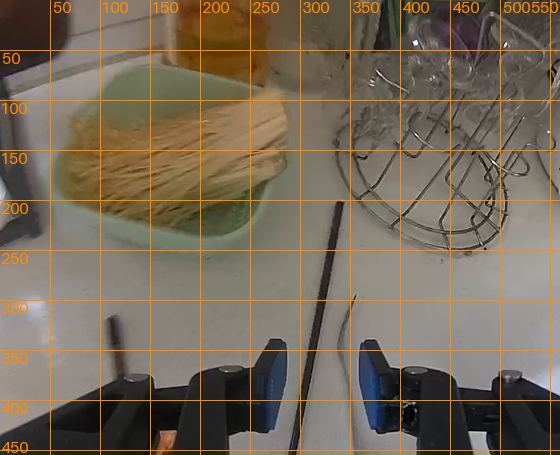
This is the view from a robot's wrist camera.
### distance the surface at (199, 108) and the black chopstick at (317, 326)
approximately 0.177 m

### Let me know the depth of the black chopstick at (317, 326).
approximately 0.275 m

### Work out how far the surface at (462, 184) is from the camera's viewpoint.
approximately 0.369 m

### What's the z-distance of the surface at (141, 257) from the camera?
approximately 0.283 m

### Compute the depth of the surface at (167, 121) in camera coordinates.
approximately 0.263 m

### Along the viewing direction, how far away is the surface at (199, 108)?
approximately 0.309 m

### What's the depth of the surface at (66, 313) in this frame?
approximately 0.252 m

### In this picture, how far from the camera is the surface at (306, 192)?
approximately 0.337 m

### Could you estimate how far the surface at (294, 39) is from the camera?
approximately 0.366 m

